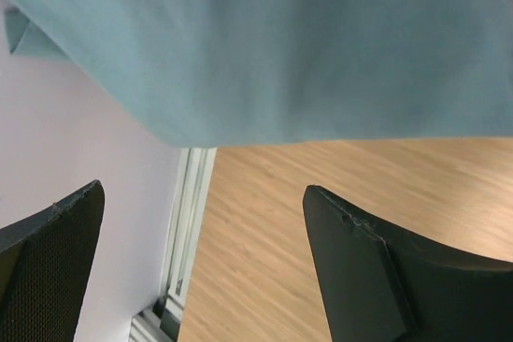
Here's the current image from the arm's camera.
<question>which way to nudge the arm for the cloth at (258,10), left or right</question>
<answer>Pretty sure it's right.</answer>
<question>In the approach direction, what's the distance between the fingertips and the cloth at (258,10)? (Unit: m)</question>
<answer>0.074 meters along the approach axis.</answer>
